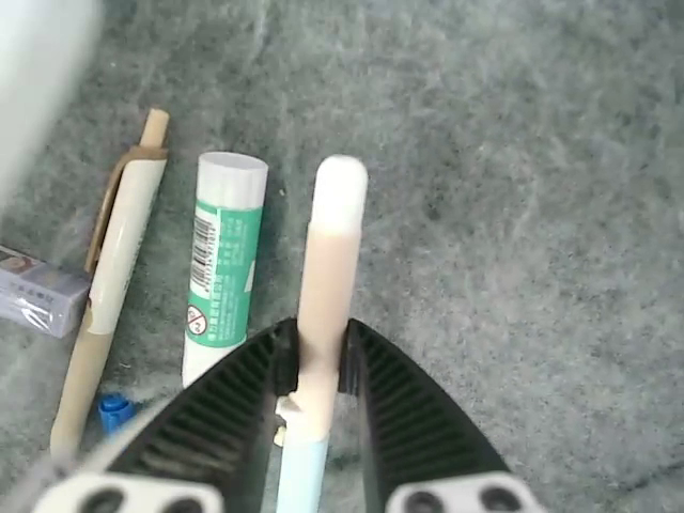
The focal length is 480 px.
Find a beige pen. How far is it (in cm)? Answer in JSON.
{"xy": [113, 271], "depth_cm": 15.6}
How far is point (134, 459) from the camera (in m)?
0.08
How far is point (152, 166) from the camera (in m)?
0.15
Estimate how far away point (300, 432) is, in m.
0.13
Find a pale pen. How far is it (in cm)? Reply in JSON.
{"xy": [330, 236], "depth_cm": 11.7}
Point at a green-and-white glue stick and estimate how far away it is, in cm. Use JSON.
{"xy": [219, 263], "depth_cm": 14.5}
